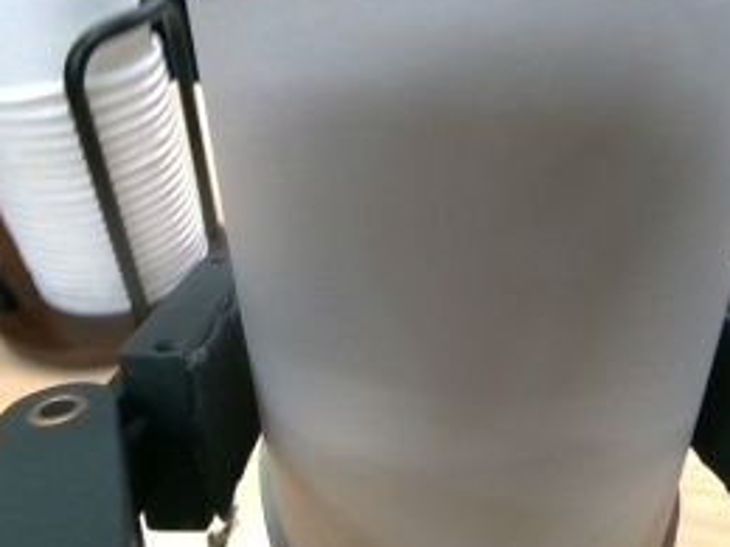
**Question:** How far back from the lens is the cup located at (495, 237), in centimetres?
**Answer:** Depth: 4.9 centimetres.

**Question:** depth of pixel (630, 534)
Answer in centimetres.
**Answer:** 7.4 centimetres, roughly.

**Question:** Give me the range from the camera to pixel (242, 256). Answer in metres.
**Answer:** I'd say 0.066 metres.

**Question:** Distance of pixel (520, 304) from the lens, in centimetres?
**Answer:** Its depth is about 5.3 centimetres.

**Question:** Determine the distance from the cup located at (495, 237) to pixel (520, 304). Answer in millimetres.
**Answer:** They're about 7 millimetres apart.

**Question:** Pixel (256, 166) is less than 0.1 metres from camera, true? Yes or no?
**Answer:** Yes

